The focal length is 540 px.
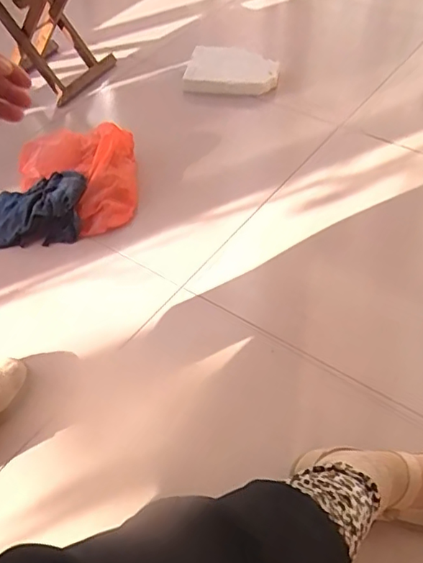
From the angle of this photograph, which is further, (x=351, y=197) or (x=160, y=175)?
(x=160, y=175)

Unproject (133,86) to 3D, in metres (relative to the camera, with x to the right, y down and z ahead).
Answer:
(-0.221, -0.546, 1.568)

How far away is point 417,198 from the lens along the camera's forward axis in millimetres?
1238

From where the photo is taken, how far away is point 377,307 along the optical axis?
4.296 feet

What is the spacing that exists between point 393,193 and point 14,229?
2.629ft

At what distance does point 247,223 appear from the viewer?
45.05 inches

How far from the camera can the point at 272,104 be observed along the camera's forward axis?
1523 mm

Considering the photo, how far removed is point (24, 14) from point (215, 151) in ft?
1.89

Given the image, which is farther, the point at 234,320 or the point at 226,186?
the point at 226,186

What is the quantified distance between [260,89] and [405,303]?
0.68 metres

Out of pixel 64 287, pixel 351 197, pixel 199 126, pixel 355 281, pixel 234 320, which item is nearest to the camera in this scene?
pixel 234 320

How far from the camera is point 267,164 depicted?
4.715 feet

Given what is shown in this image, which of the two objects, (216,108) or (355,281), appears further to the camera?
(216,108)

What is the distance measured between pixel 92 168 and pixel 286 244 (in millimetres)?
431

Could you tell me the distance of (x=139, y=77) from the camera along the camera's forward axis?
1.56 m

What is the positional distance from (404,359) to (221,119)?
30.73 inches

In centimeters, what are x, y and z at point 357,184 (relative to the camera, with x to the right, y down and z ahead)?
(31.6, -20.9, 121.8)

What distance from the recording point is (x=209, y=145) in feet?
4.64

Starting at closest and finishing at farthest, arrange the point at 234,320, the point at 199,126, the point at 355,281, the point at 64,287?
the point at 234,320 → the point at 64,287 → the point at 355,281 → the point at 199,126

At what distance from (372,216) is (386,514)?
76.2 centimetres

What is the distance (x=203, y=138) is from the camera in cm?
144.2

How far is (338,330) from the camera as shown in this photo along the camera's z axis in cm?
135.6

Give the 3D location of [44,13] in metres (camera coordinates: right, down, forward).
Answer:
(-0.444, -0.707, 1.479)
